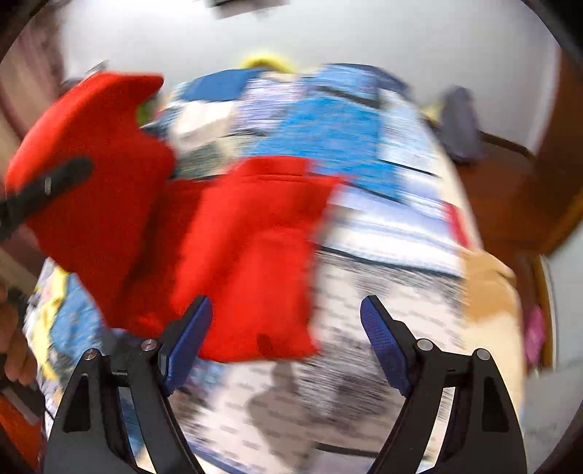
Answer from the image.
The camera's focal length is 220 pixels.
Which is more close to camera, the spot at (454, 220) or the spot at (352, 301)?
Answer: The spot at (352, 301).
What is the Euclidean distance between the spot at (352, 301) and the spot at (259, 89) in centimetres?
Answer: 60.1 cm.
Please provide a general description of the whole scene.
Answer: A red cloth item is spread over a bed with patterned, patchwork-like bedding, and part of the cloth is raised at the left. Two black gripper fingers with blue inner surfaces extend from the bottom of the view. A pale wall and brown surfaces appear in the blurred background.
I need to know: is the bed at (383, 226) over 20 cm from the camera? Reply YES or NO.
Answer: YES.
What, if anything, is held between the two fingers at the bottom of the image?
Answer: The two fingers are apart and do not appear to be holding anything between them.
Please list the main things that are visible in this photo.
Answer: Red cloth, bed, patterned bedding, gripper fingers, wall
If you measured straight from the bed at (383, 226) to the spot at (397, 360) with a ruler, what would you get in centimetres?
Answer: 23.5 cm.
